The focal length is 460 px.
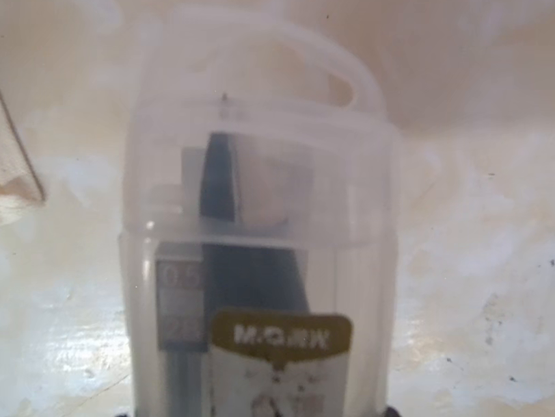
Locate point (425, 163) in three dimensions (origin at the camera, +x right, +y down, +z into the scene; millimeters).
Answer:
(52, -15, 165)

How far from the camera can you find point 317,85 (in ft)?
0.515

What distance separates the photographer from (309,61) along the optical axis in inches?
6.12

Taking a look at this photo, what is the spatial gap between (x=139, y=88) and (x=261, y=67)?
0.044 metres

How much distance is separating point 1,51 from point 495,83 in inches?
6.75

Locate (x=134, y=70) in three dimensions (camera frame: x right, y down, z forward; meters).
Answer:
(-0.050, -0.045, 0.157)

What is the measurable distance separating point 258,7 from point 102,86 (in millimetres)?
60

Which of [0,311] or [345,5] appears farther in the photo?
[0,311]

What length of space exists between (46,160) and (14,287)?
0.166ft

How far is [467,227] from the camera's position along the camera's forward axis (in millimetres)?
171

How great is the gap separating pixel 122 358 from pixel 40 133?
0.285 feet

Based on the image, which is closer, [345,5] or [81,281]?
[345,5]

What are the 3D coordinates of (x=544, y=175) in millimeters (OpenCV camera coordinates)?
(93, -11, 166)

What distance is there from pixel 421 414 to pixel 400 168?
9.4 cm

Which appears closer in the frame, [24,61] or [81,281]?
[24,61]

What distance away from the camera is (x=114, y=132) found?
0.532ft

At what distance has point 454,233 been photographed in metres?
0.171

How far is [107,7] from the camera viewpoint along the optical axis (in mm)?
151

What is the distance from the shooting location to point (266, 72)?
6.12 inches

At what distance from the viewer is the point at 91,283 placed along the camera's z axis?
0.177 m

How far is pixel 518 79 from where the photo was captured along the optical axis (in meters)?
0.157
